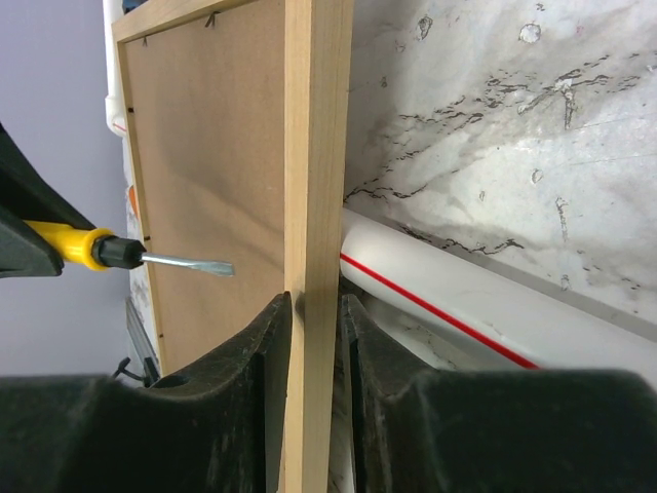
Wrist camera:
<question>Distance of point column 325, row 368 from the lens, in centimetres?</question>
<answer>16.0 cm</answer>
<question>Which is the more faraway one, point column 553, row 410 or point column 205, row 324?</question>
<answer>Point column 205, row 324</answer>
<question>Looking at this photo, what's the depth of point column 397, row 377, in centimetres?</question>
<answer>7.5 cm</answer>
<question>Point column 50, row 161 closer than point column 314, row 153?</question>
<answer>Nope</answer>
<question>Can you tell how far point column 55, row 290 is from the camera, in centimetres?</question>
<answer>73.2 cm</answer>
